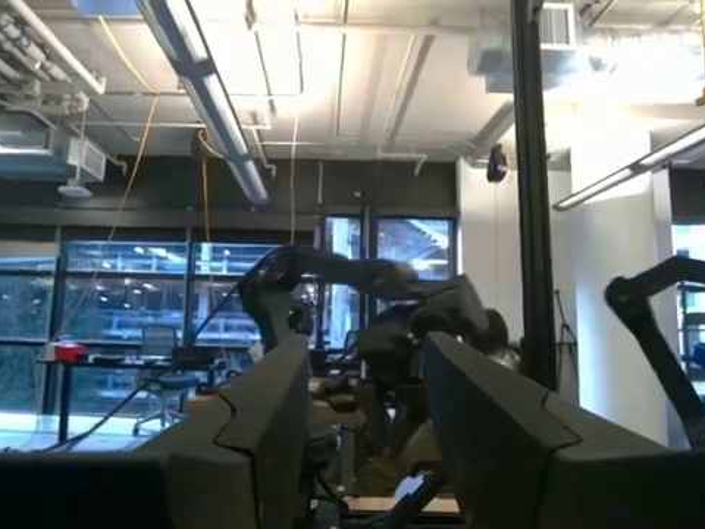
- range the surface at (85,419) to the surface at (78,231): 1.93 metres.
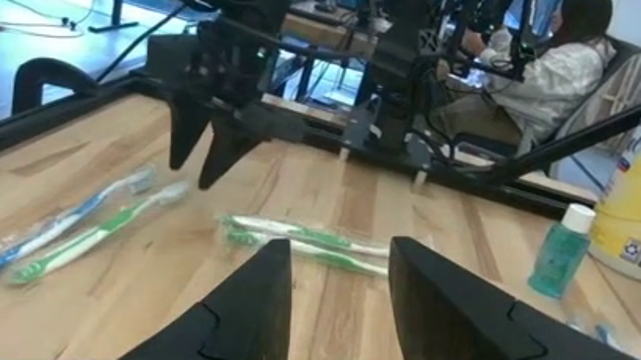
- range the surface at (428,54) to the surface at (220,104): 0.32 metres.
